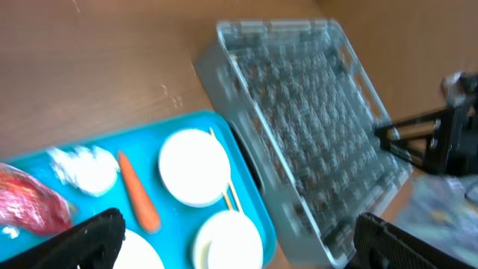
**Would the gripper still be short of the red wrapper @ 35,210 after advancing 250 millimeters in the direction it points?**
no

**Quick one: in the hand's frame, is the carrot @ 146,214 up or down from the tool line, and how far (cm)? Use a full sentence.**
The gripper's vertical error to the carrot @ 146,214, expressed in its own frame, is 18.4 centimeters down.

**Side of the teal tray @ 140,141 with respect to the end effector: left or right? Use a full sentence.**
Relative to the gripper, the teal tray @ 140,141 is on the left.

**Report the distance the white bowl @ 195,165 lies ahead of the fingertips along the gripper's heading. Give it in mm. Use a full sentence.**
Projected onto the approach axis, the distance from the fingertips to the white bowl @ 195,165 comes to 263 millimeters.

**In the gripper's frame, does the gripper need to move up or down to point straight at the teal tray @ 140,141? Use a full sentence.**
In the end effector's frame, the vertical direction toward the teal tray @ 140,141 is down.

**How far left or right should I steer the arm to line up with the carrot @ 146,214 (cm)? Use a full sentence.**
The left/right gap between the gripper fingers and the carrot @ 146,214 measures 13.4 centimeters left.

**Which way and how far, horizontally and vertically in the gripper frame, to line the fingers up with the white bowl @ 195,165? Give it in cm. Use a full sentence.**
To center the white bowl @ 195,165 on the tool axis, the gripper moves 7.2 centimeters left and 14.7 centimeters down.

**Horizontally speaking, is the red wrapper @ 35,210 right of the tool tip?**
no

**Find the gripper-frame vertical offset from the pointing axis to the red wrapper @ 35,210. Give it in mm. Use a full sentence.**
For the arm to point straight at the red wrapper @ 35,210, its up/down shift in gripper coordinates is 139 millimeters down.

